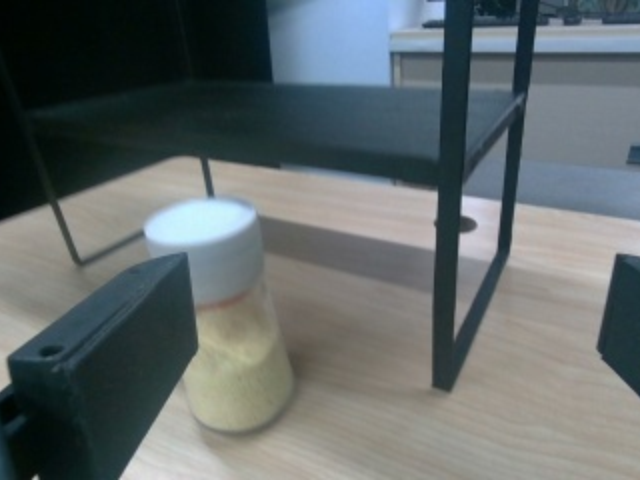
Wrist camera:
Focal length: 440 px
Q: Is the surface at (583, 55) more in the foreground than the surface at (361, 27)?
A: Yes.
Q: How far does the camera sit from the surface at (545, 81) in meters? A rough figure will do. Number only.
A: 1.5
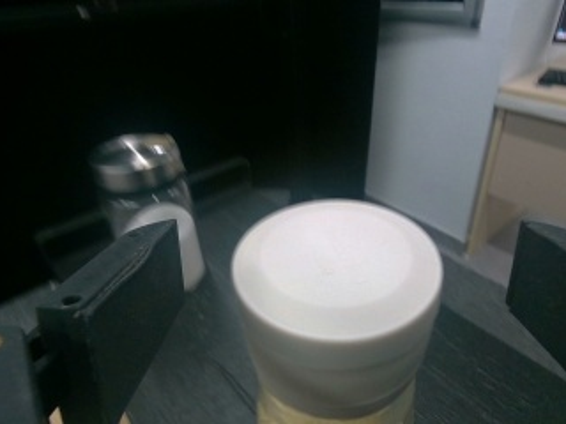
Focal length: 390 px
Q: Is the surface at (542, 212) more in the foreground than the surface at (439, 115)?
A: Yes.
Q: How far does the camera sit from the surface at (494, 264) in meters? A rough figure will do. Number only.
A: 1.8
